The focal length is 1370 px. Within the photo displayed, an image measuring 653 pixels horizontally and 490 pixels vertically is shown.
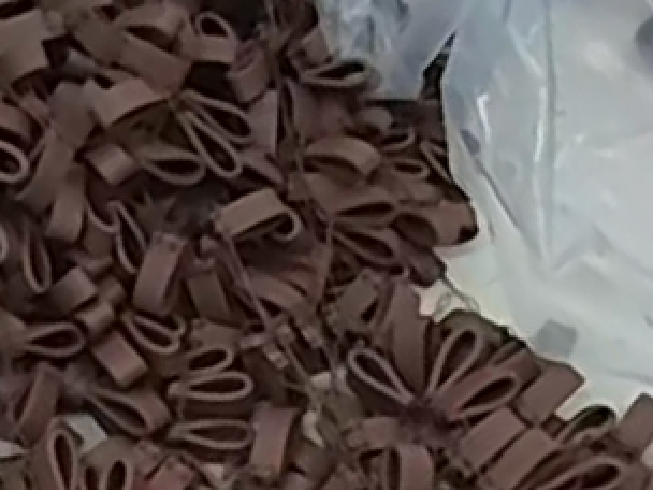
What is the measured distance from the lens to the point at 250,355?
376 millimetres

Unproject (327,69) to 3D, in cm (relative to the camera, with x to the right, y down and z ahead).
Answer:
(0.0, -5.3, 42.1)

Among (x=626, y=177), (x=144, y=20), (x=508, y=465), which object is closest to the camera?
(x=508, y=465)

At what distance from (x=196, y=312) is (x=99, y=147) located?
5.4cm

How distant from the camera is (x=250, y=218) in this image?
39.1 centimetres

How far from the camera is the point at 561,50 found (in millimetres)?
474

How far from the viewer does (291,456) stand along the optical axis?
14.52 inches

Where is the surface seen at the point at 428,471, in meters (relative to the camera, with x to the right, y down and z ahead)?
(0.025, 0.056, 0.344)

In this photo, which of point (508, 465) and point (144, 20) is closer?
point (508, 465)

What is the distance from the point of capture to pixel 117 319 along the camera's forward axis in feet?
1.23

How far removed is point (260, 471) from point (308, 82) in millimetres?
127

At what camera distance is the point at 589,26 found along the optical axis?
48.3 centimetres

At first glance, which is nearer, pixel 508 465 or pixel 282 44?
pixel 508 465

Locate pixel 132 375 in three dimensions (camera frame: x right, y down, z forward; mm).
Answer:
(-52, 35, 366)

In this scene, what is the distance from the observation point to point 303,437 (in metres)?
0.37

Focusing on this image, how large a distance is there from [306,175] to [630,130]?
0.12m

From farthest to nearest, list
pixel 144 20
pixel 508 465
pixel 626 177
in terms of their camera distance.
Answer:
pixel 626 177
pixel 144 20
pixel 508 465

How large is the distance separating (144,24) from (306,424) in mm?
125

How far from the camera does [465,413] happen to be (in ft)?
1.20

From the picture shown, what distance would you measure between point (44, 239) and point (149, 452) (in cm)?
6.6

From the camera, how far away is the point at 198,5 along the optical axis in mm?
437

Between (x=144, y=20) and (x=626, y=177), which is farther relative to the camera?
(x=626, y=177)

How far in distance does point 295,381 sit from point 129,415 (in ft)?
0.15
